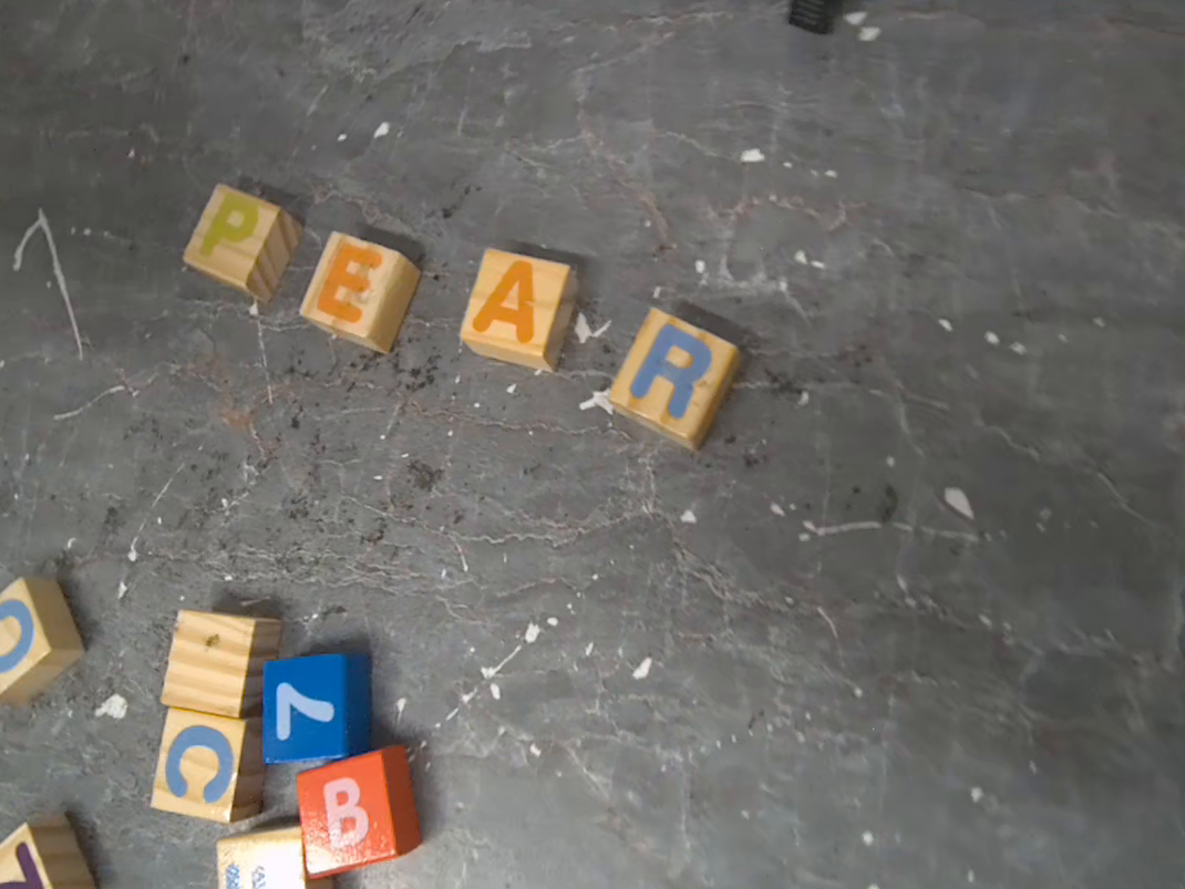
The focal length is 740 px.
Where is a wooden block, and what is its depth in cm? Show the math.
Position in the image: (26, 641)
Opposite edges: (3, 590), (42, 690)
Size in pixels = √((42 − 3)² + (690 − 590)²) = 107 px
Physical size ≈ 3.5 cm
Distance = focal length × physical size ÷ size in pixels = 740 × 3.5 ÷ 107 = 24.2 cm
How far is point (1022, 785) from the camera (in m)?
0.198
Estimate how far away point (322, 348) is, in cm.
26.6
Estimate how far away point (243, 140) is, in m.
0.289
